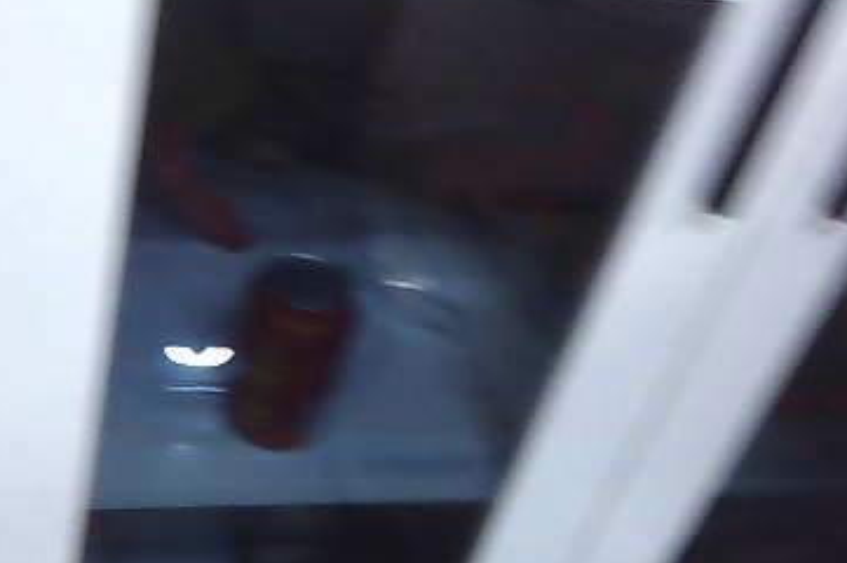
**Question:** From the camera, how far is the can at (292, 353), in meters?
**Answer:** 0.604

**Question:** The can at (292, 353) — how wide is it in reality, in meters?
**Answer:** 0.062

